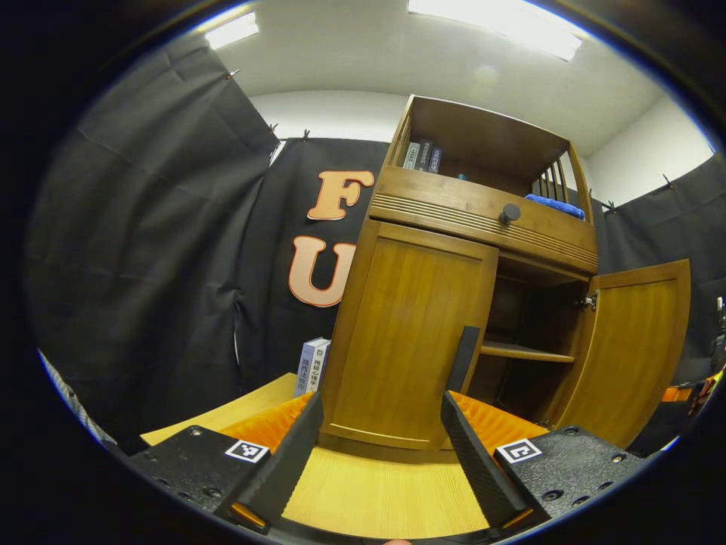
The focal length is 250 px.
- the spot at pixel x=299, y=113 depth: 155.7 cm
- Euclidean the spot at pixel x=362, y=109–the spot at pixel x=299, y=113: 54.0 cm
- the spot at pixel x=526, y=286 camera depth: 74.2 cm
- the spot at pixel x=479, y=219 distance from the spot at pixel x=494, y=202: 6.7 cm
